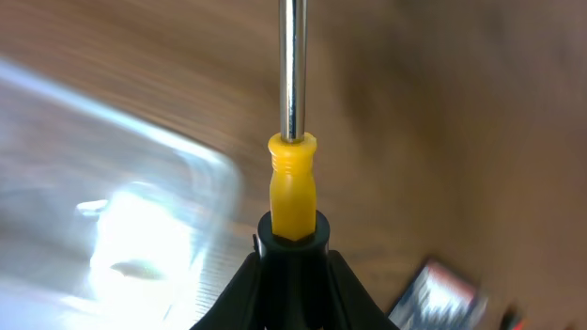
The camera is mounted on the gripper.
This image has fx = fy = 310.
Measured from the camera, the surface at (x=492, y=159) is 11.5in away.
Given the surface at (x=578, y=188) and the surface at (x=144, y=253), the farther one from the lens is the surface at (x=578, y=188).
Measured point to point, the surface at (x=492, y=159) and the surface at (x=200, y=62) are 11.1in apart.
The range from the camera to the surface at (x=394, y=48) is 10.6in.
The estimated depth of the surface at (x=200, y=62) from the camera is 9.9in.
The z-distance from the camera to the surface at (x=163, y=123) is 9.9in.
